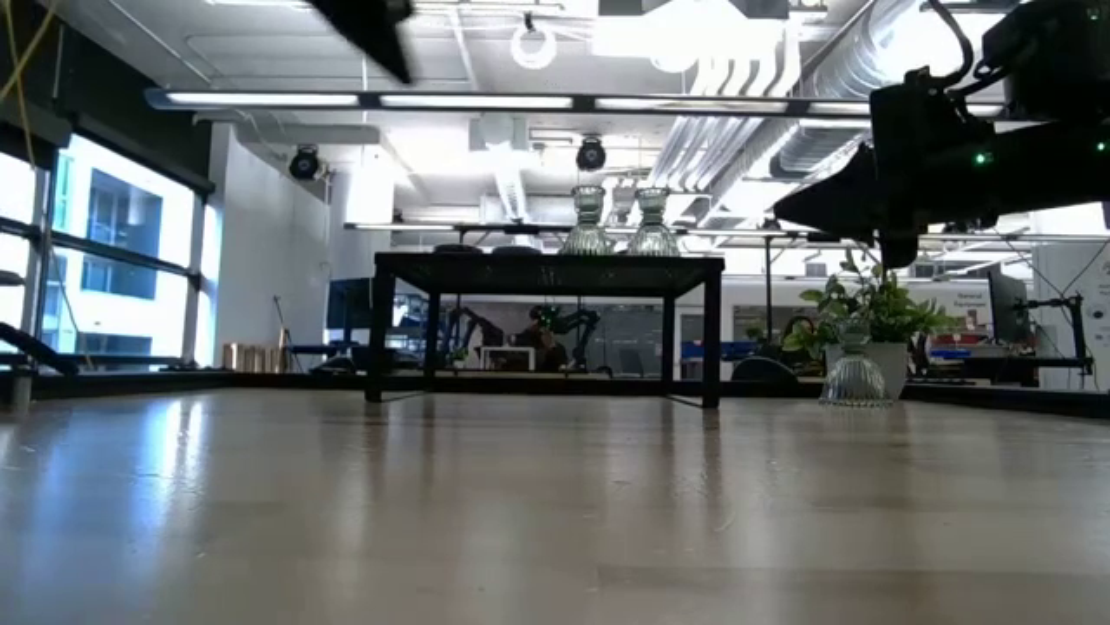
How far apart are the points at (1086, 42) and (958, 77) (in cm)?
6.7
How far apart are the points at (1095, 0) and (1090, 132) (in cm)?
8.6
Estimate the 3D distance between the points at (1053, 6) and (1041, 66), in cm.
3.8
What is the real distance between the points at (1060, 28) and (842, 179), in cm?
14.8
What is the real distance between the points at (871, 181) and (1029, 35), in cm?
12.8
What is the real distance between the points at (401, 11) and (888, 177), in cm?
36.9
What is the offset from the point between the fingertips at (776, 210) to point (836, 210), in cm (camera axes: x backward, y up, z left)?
4.2, -0.7, -2.9
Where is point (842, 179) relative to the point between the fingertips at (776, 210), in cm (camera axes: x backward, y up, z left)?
3.8, 1.7, -3.5
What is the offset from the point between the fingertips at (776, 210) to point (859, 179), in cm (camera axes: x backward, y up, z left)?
4.2, 1.6, -4.6
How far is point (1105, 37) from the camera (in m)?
0.36
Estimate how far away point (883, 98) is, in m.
0.35
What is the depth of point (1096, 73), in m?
0.35
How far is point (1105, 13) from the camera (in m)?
0.36
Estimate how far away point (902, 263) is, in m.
0.48
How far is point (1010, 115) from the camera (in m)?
0.40
